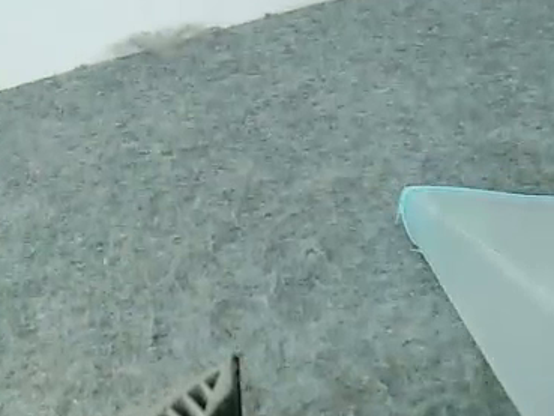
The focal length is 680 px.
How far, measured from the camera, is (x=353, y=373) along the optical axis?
245 millimetres

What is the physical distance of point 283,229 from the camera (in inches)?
11.53

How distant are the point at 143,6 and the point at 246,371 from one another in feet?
0.764

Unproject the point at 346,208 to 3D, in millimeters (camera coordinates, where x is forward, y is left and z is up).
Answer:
(295, -30, 0)

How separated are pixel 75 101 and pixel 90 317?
0.459 ft

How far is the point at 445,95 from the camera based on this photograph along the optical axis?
1.079ft

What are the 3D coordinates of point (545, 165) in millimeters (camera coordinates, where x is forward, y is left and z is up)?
(291, -117, 18)

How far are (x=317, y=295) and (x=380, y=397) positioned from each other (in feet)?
0.166

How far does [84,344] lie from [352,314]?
108mm

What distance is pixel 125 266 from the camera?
11.60 inches

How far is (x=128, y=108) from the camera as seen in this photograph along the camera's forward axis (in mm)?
362

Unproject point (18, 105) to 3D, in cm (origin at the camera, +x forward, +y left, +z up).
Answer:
(37.7, 13.7, 5.4)

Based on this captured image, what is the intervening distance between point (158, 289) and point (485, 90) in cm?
18.0

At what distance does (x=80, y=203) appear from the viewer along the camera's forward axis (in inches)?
12.72

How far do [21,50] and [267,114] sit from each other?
150 millimetres

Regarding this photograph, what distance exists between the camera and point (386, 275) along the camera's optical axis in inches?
10.59

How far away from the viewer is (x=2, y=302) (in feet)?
0.960

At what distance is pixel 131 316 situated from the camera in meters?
0.278

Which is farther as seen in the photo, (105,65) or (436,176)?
(105,65)

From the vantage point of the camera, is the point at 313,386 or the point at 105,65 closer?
the point at 313,386
